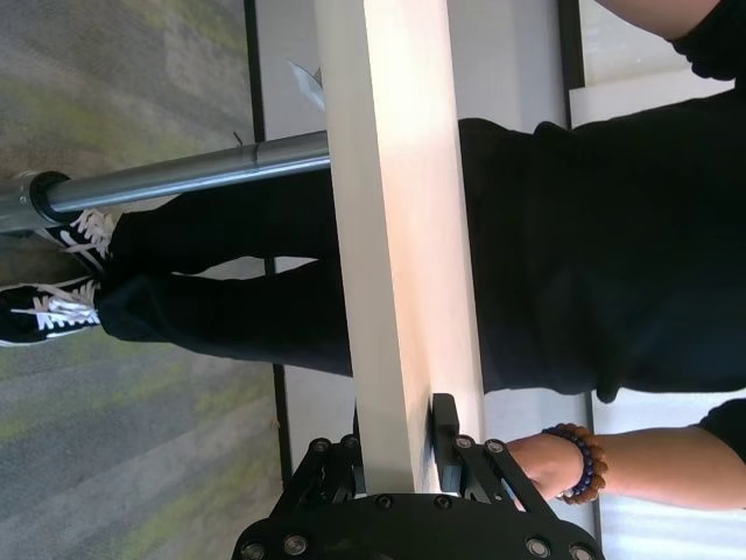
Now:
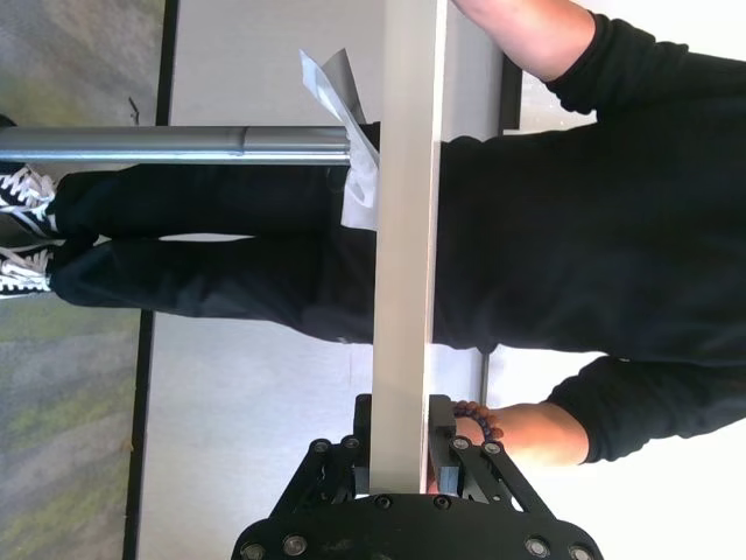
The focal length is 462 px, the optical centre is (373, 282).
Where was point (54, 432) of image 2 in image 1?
[223, 412]
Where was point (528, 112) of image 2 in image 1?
[592, 68]
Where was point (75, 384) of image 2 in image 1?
[231, 373]
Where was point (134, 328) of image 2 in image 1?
hidden
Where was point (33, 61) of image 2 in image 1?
[167, 120]
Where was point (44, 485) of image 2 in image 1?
[223, 454]
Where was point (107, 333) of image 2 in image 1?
hidden
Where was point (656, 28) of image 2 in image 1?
out of view
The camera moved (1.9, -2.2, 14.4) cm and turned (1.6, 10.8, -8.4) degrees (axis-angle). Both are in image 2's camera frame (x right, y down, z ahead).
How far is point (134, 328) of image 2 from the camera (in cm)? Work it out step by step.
In image 1: hidden, so can't triangulate
Depth ≈ 131.3 cm
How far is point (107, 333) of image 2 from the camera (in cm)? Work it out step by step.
In image 1: hidden, so can't triangulate
Depth ≈ 120.6 cm
